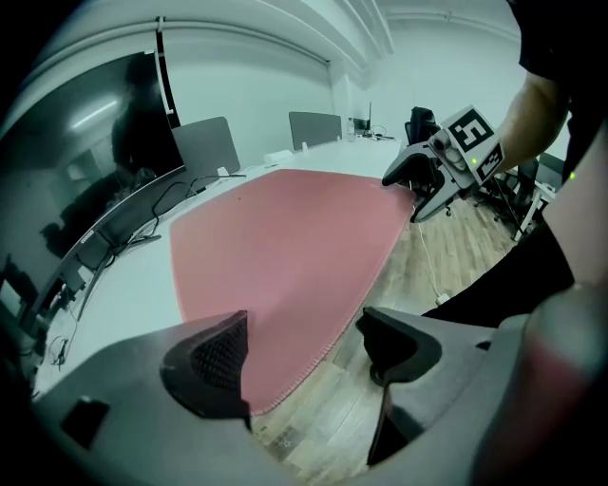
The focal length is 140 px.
How far away does the point at (317, 320) sit from the point where this was shot, in inches? Digits only.
3.8
Tell me if the point at (336, 133) is nearer to the camera than 21 in. Write 1 for yes and 0 for no.
0
For the log: distance between the point at (300, 271) and the point at (321, 275), in inches? Digits only.
0.7
Guess how far the point at (300, 271) is from the lens. (Unit: inches) Digits only.
4.4
